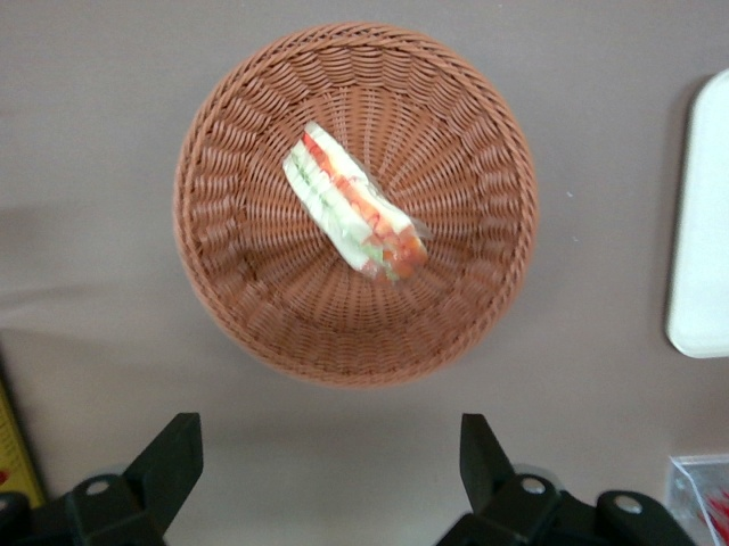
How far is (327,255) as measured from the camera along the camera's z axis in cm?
40.7

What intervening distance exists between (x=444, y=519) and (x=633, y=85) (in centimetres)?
48.2

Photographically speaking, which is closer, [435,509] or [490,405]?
[490,405]

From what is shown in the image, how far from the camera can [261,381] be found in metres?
0.456

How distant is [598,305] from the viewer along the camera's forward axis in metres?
0.435

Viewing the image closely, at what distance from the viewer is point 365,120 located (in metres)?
0.378

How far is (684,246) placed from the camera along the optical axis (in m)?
0.415

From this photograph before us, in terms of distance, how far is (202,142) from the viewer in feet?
1.121

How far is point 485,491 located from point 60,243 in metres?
0.450

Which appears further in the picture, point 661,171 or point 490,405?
point 490,405

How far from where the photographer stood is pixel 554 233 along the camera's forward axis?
16.36 inches

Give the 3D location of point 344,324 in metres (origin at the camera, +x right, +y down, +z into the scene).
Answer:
(-0.022, 0.044, 0.425)

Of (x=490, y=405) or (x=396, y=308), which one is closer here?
(x=396, y=308)

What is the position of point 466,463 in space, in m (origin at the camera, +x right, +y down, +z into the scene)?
(0.031, 0.058, 0.137)

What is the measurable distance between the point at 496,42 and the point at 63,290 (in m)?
0.462

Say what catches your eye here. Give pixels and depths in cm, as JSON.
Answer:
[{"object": "sandwich", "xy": [352, 217], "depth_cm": 29.5}, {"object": "basket", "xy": [239, 307], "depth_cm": 39.2}]

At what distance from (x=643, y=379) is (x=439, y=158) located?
0.315 m

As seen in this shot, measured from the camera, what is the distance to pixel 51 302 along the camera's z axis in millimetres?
432
